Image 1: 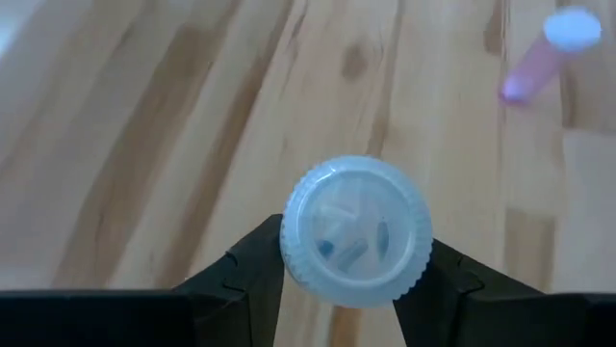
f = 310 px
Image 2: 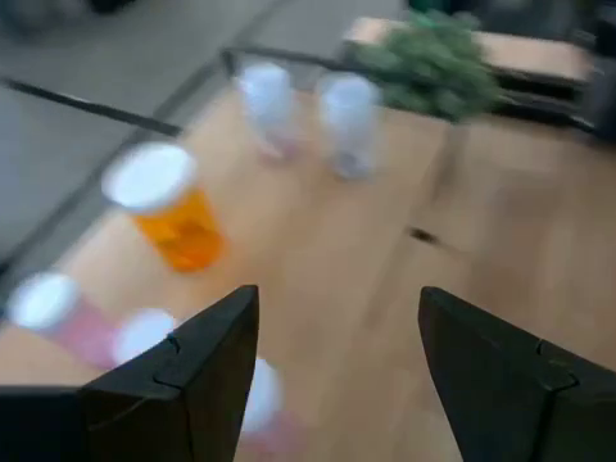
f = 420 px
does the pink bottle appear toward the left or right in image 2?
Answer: Left
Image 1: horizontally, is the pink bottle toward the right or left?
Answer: Right
